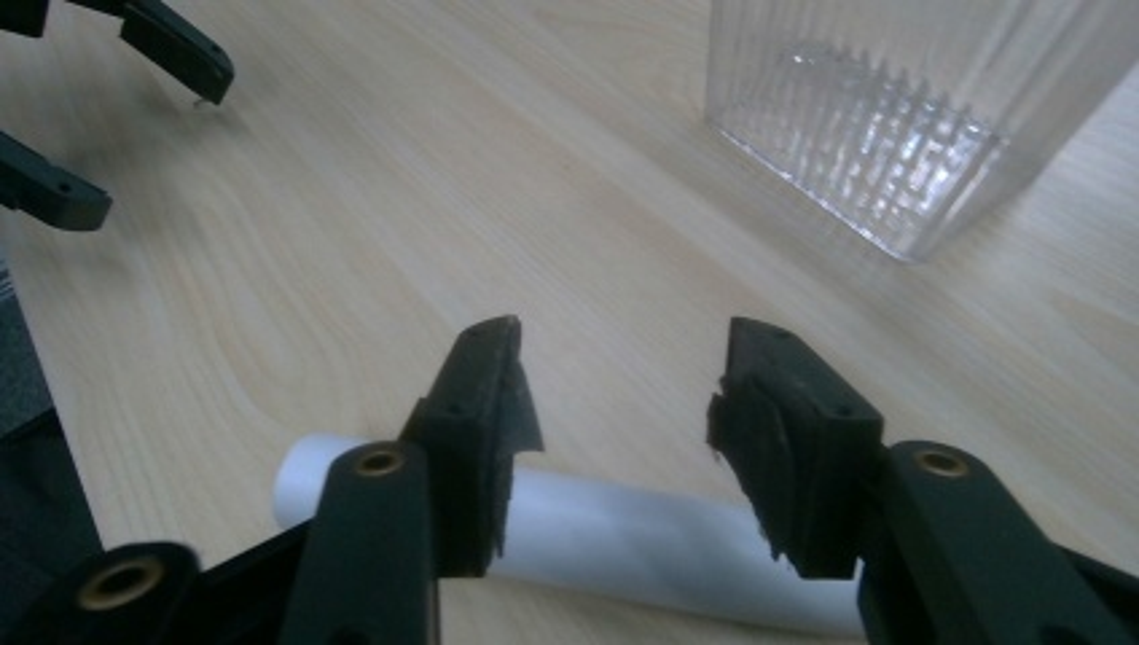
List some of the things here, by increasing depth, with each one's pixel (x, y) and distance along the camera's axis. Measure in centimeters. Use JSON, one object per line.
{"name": "white cylinder", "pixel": [672, 552], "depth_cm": 12.9}
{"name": "clear plastic container", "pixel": [909, 122], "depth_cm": 15.3}

